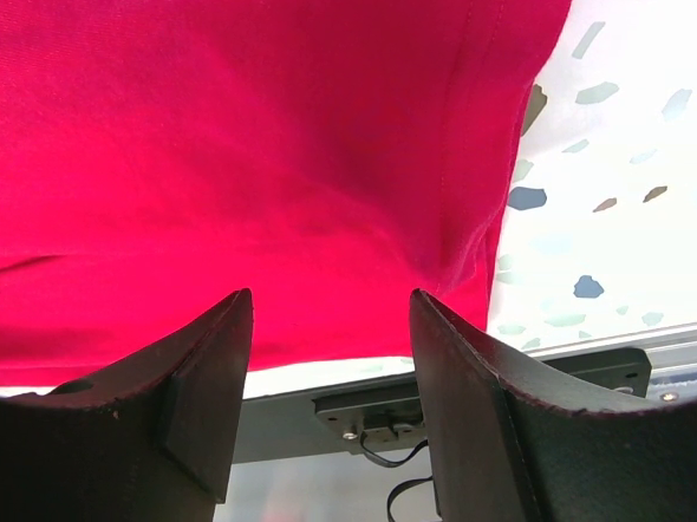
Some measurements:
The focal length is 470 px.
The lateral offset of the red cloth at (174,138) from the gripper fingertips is 0.050 metres to the left.
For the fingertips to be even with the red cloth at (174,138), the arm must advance 0.040 metres.
